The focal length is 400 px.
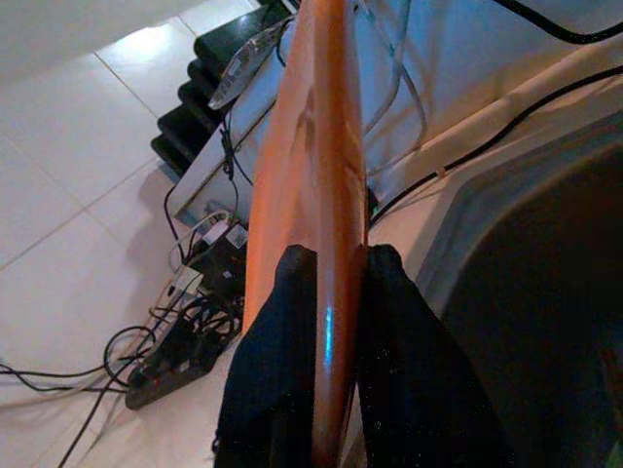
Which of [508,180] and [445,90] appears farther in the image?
[445,90]

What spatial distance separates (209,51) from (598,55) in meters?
0.479

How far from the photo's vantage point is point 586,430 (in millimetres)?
281

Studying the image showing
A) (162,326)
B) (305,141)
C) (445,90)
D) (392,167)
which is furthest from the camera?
(162,326)

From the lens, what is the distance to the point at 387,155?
0.483 metres

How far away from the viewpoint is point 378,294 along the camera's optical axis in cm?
7.4

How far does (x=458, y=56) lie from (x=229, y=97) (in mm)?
278

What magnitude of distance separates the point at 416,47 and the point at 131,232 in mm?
660

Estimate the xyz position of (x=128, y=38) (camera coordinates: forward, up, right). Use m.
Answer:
(0.907, 0.445, -0.429)

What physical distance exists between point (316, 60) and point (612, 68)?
1.127ft

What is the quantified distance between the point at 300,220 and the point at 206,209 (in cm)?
69.1

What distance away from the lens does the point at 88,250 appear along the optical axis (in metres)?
0.748

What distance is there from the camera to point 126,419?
0.640 m

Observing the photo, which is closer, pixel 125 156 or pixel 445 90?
pixel 445 90

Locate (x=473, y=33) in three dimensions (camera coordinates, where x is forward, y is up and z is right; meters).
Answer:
(0.343, 0.173, 0.144)

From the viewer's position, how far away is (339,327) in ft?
0.219

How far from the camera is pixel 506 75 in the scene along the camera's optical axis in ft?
1.175

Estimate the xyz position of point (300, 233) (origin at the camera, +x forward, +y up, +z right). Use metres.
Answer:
(0.151, -0.002, -0.005)

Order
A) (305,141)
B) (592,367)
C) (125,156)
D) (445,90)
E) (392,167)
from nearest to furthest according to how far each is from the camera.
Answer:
(305,141) → (592,367) → (445,90) → (392,167) → (125,156)

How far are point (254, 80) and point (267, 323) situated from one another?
0.473m

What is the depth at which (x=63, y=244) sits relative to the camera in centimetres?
73.0

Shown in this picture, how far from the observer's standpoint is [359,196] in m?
0.079

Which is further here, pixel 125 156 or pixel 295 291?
pixel 125 156
